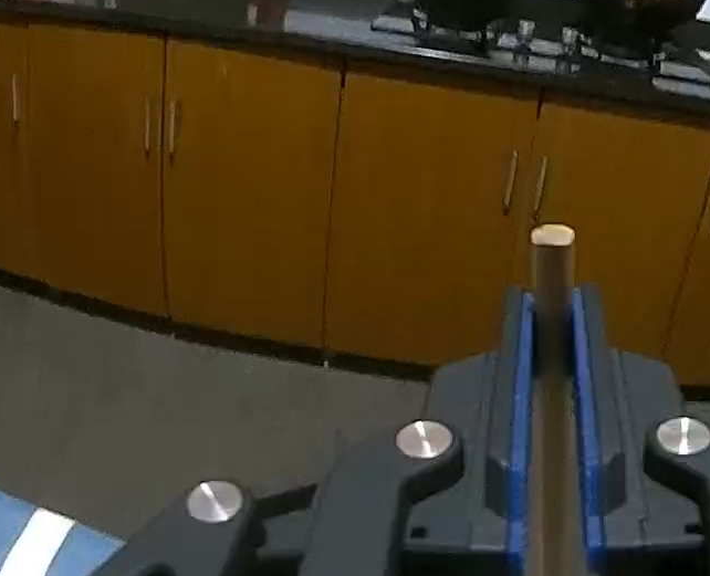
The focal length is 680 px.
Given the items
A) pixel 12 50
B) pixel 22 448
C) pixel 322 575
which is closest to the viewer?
pixel 322 575

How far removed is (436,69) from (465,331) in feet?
1.925

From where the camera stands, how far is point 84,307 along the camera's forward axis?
171.1 cm

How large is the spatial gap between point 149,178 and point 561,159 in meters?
0.883

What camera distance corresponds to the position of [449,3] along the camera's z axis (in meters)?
1.350

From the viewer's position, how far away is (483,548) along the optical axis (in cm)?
6.9

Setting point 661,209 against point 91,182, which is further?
point 91,182

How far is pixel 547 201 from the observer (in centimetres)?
130.8

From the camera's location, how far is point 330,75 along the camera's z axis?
1261mm

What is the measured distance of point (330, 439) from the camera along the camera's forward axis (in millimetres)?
1404

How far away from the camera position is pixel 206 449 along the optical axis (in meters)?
1.339

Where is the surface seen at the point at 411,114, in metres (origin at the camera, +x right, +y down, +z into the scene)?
(0.106, -0.331, 1.269)

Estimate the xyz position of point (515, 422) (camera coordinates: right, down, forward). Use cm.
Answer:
(2.0, 1.8, 8.6)

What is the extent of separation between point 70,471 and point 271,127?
0.801 meters

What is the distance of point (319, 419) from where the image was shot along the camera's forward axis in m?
1.455

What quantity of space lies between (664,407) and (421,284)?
1.377m

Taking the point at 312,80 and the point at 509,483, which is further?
the point at 312,80
